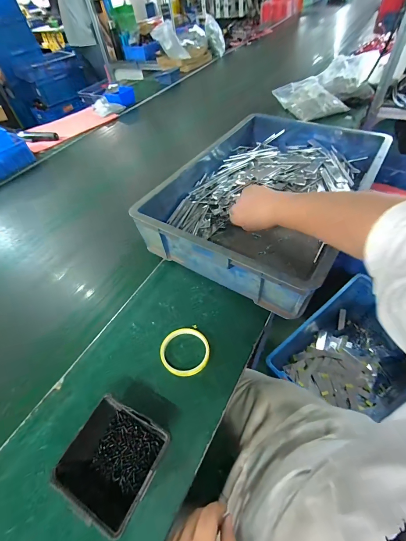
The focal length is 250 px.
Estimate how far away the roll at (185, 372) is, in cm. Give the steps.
Edges: (159, 352), (210, 352)
True size ≈ 9.5 cm
Size in pixels = 210 − 159 = 51 px
Distance from the camera = focal length × true size ÷ size in pixels = 250 × 9.5 ÷ 51 = 46.6 cm
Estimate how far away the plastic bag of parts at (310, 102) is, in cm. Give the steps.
Edges: (272, 91), (349, 109)
True size ≈ 35.0 cm
Size in pixels = √((349 − 272)² + (109 − 91)²) = 79 px
Distance from the camera = focal length × true size ÷ size in pixels = 250 × 35.0 ÷ 79 = 110.8 cm
